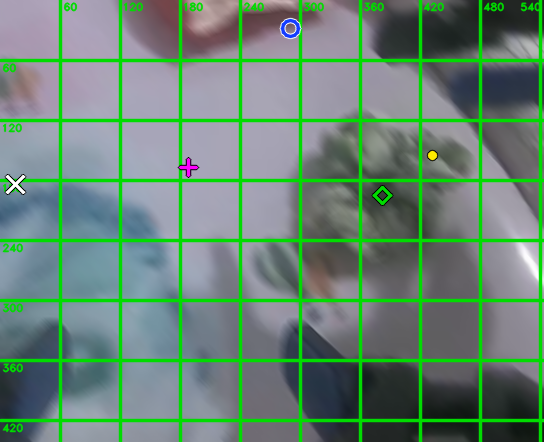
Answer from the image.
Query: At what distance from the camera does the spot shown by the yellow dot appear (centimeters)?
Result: 29.3 centimeters from the camera.
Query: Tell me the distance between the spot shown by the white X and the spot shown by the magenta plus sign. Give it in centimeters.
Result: About 12.1 centimeters.
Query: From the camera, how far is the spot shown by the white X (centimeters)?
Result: Looks like 21.4 centimeters.
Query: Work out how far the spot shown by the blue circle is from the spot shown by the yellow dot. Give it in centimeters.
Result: I get 14.5 centimeters.
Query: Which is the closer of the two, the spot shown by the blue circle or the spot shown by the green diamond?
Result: That would be the spot shown by the green diamond.
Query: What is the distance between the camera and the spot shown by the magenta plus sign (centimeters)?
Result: Maybe 32.0 centimeters.
